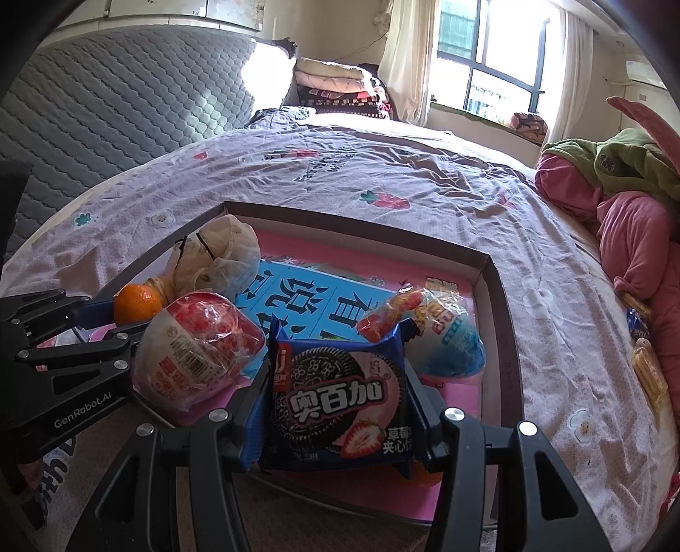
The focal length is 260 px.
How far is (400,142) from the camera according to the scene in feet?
2.147

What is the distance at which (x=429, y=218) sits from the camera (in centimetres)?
33.6

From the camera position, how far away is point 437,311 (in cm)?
12.8

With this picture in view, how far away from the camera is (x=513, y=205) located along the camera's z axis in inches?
16.30

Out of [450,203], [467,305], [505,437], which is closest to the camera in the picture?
[505,437]

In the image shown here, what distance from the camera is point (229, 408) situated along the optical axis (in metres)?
0.077

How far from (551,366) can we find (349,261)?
0.205 meters

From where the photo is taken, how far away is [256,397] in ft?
0.270

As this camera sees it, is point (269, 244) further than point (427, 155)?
No

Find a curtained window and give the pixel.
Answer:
(502, 72)

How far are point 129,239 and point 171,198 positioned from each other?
0.111m

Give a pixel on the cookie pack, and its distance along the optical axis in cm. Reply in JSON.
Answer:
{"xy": [338, 397], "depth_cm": 8.7}

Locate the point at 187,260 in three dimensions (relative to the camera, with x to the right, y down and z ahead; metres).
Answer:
(-0.113, -0.028, 0.172)

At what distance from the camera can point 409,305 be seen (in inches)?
5.35

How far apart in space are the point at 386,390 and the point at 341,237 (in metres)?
0.191

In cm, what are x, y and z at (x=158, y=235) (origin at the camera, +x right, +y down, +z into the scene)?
(-22.2, -7.7, 26.3)

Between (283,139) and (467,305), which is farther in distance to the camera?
(283,139)

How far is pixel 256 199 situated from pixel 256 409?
1.078ft

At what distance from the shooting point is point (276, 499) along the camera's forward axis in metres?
0.098
